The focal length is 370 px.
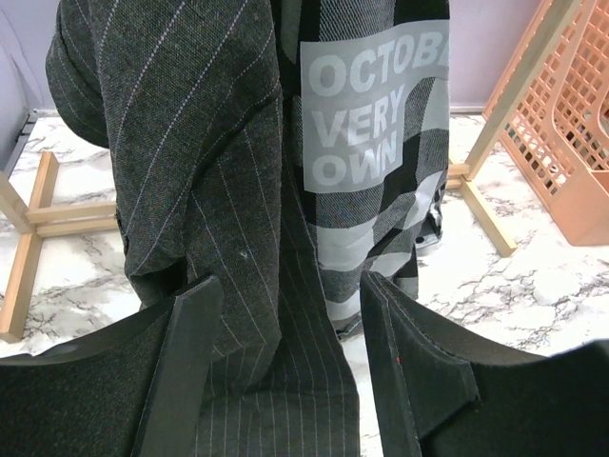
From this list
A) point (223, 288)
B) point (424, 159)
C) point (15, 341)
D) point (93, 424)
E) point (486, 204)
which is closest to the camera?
point (93, 424)

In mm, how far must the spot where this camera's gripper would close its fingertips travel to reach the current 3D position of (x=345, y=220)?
57

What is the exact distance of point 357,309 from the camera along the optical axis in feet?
0.924

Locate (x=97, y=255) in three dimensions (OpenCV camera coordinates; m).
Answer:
(-0.253, 0.026, 0.446)

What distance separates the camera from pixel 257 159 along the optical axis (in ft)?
0.407

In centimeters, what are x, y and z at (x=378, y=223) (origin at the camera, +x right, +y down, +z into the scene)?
(4.0, -0.6, 21.5)

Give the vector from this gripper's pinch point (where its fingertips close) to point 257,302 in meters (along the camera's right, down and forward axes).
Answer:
(-0.015, 0.012, 0.018)

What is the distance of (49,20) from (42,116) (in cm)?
15.2

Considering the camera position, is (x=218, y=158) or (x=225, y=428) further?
(x=225, y=428)

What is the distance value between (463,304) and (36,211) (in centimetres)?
51.9

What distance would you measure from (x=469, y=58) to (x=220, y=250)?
701 mm

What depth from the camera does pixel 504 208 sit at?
56.8 centimetres

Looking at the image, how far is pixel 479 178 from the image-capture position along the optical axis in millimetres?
604

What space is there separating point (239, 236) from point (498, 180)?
58.3 cm

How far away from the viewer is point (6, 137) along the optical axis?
55.6 centimetres

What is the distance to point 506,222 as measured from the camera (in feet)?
1.802

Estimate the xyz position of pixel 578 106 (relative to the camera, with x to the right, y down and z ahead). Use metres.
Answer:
(0.446, -0.210, 0.609)

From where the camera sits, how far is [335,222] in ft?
0.632

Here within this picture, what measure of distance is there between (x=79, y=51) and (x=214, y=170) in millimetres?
78

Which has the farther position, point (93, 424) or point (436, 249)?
point (436, 249)

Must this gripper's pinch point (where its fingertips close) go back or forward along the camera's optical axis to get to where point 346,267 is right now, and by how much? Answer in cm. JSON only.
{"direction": "forward", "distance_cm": 6.9}

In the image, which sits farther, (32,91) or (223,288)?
(32,91)

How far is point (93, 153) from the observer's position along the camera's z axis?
21.80 inches

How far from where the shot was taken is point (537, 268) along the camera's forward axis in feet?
1.643

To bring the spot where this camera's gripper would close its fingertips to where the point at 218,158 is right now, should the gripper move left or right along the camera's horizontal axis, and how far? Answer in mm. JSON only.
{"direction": "left", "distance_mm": 21}

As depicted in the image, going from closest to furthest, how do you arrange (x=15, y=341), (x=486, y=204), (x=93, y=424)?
(x=93, y=424) < (x=15, y=341) < (x=486, y=204)

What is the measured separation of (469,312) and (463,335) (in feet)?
1.336
